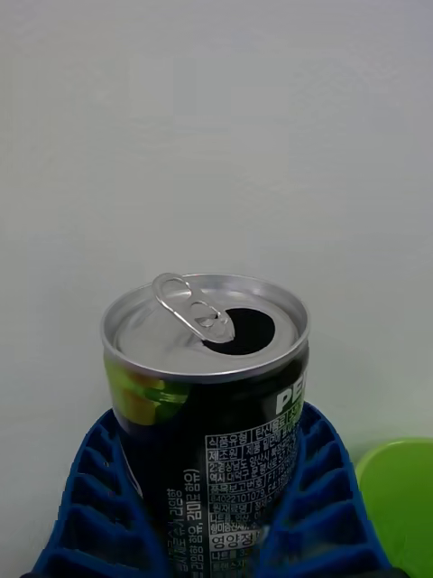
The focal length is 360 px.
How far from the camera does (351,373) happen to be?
233 millimetres

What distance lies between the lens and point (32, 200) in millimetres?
148

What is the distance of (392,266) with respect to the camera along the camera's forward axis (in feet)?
0.684

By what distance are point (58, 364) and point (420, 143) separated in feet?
0.717

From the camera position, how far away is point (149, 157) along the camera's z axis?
153mm

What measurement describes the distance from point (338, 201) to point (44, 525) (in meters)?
0.256

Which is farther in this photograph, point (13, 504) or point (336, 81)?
point (13, 504)

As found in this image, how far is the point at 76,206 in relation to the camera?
152 mm

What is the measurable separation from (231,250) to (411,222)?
0.108 meters

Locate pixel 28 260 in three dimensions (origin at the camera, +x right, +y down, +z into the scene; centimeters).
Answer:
(-8.2, -1.3, 15.5)

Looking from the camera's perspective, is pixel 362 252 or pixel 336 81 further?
pixel 362 252

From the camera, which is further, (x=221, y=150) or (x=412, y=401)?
(x=412, y=401)

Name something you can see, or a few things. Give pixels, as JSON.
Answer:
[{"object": "aluminum can", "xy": [208, 424]}]

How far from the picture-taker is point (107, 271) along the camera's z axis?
16.6 cm

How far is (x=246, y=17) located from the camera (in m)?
0.145

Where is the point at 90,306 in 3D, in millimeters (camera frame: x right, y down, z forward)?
(-60, 8, 170)

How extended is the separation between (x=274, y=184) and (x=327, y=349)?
0.108 m

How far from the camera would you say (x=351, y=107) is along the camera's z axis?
16.8cm
